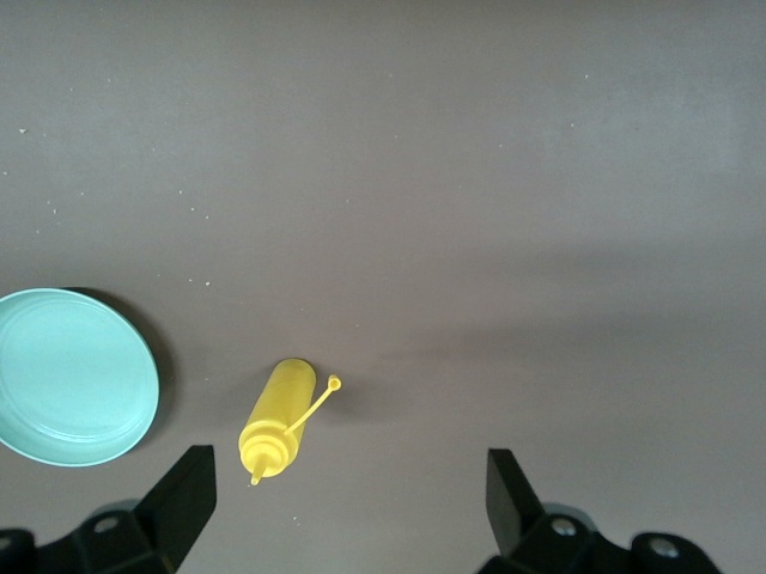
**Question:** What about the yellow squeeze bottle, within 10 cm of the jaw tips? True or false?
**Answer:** False

